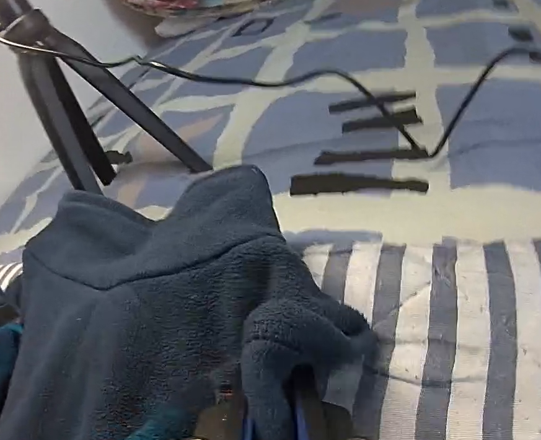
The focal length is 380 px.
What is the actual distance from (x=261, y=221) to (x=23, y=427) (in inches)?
5.82

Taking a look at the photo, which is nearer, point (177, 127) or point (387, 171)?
point (387, 171)

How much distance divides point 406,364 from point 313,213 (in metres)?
0.105

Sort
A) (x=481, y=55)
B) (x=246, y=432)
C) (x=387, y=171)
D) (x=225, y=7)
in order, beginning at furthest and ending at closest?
(x=225, y=7) > (x=481, y=55) > (x=387, y=171) > (x=246, y=432)

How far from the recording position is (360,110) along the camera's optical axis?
0.907ft

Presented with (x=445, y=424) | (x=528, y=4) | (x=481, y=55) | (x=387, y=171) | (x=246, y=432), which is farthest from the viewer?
(x=528, y=4)

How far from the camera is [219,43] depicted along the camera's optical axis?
0.587 metres

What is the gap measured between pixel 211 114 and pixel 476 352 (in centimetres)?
32.0

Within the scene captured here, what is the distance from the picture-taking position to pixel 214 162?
300 millimetres

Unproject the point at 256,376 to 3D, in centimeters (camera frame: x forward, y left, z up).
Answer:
(9.5, 0.4, -4.1)

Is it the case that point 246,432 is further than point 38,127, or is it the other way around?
point 38,127

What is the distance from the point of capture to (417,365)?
0.415ft

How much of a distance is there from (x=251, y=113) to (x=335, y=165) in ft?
0.427

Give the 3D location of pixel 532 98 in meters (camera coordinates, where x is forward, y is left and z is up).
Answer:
(0.220, -0.186, 0.095)

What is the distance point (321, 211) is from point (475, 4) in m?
0.401

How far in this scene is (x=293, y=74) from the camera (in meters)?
0.371

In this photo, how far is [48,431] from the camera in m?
0.131

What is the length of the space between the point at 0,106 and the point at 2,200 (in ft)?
0.559

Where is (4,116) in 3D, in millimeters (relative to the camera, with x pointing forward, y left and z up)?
(545, 466, 201)

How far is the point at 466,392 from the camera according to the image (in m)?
0.112

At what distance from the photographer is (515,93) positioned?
0.754ft

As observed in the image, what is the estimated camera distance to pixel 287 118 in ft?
1.007

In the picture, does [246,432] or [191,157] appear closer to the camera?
[246,432]
